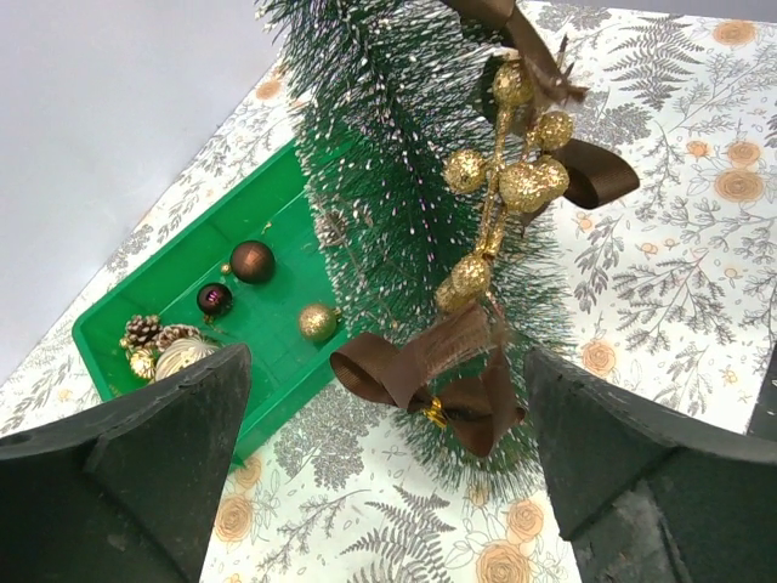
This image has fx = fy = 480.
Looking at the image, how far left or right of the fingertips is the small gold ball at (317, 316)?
Approximately 6.9 cm left.

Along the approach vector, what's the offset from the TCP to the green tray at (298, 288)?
About 25.9 cm, forward only.

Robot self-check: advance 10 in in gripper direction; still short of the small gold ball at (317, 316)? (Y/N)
N

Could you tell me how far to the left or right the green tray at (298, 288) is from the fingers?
Roughly 10.1 cm left for the green tray at (298, 288).

